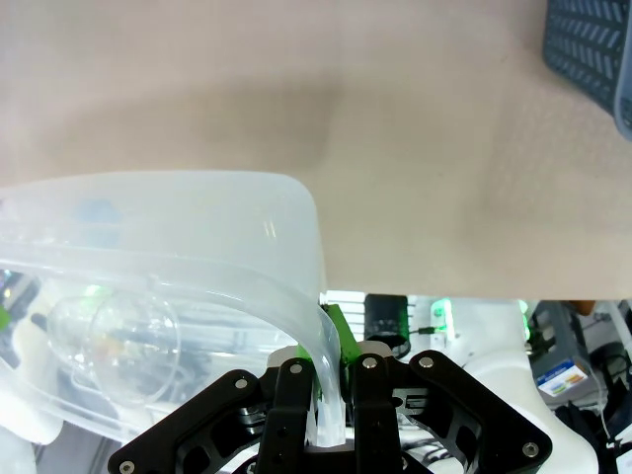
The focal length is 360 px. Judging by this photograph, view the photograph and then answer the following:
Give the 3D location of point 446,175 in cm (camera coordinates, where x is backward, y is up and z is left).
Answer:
(-31.3, 6.5, -12.1)

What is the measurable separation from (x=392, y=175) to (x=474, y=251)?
0.131 metres

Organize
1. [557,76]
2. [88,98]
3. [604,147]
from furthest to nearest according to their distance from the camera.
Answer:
1. [88,98]
2. [604,147]
3. [557,76]

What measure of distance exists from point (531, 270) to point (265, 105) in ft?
1.124

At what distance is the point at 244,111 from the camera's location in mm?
297

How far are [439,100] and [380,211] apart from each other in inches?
4.85

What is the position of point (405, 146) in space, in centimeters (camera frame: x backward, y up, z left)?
(-30.2, 8.7, -7.8)

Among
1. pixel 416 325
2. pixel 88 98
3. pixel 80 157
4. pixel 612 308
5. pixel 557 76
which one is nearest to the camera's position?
pixel 557 76

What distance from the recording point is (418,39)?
0.241m

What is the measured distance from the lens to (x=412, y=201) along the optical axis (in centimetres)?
33.6

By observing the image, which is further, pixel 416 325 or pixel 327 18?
pixel 416 325

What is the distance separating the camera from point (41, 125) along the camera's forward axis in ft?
1.036

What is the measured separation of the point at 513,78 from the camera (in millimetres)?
246

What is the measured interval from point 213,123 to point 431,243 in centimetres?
24.7

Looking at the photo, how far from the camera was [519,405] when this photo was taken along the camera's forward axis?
387 mm

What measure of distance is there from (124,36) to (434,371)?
347 mm

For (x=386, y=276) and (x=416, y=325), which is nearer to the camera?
(x=386, y=276)

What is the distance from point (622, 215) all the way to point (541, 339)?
1.441 meters

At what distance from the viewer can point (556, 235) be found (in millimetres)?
336

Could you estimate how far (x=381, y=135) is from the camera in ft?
0.979

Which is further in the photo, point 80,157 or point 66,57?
point 80,157

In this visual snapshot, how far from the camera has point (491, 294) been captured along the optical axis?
0.401m

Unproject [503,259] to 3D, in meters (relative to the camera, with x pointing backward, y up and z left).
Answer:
(-0.366, -0.016, -0.210)
